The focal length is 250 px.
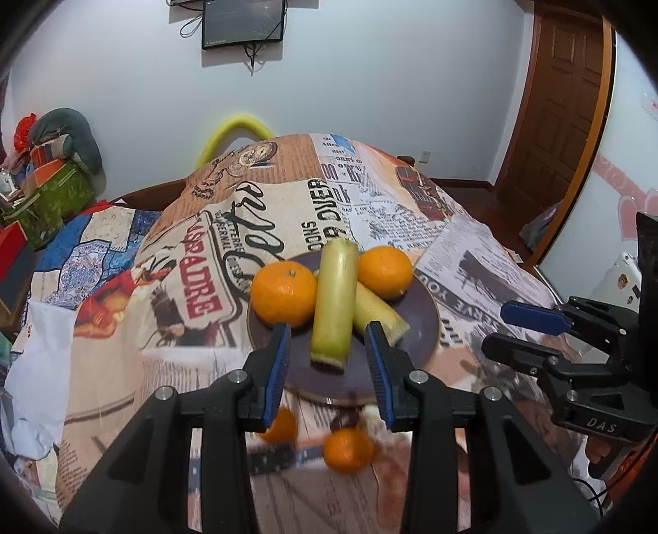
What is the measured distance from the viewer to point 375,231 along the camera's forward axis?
39.0 cm

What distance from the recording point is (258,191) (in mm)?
429

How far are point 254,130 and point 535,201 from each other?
2.069 m

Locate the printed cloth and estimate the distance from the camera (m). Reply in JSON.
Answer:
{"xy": [473, 263], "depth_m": 0.344}

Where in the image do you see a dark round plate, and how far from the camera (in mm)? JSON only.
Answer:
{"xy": [415, 325], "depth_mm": 247}

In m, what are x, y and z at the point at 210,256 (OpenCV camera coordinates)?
(-0.154, -0.011, 0.299)

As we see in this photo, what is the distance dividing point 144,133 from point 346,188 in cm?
126.5

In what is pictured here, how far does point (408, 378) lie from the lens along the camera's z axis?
0.243ft

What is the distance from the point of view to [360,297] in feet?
0.771

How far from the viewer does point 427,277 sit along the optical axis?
304mm

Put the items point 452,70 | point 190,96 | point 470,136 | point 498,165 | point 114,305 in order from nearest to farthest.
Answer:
1. point 114,305
2. point 190,96
3. point 452,70
4. point 470,136
5. point 498,165

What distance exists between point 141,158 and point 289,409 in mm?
1522

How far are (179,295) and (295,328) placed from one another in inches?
5.43

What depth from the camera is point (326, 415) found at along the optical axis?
0.183 metres

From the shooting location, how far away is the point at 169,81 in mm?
826

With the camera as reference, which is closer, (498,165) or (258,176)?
(258,176)

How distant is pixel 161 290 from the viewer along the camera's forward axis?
0.243m

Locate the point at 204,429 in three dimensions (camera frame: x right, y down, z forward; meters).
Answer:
(-0.033, 0.044, 0.050)
